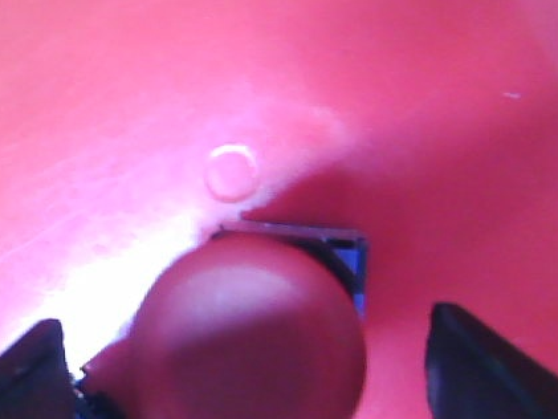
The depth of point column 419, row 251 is 17 cm.
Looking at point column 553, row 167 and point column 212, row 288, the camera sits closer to point column 212, row 288.
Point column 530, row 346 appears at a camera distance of 17 cm.
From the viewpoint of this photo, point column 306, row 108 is 17 cm away.
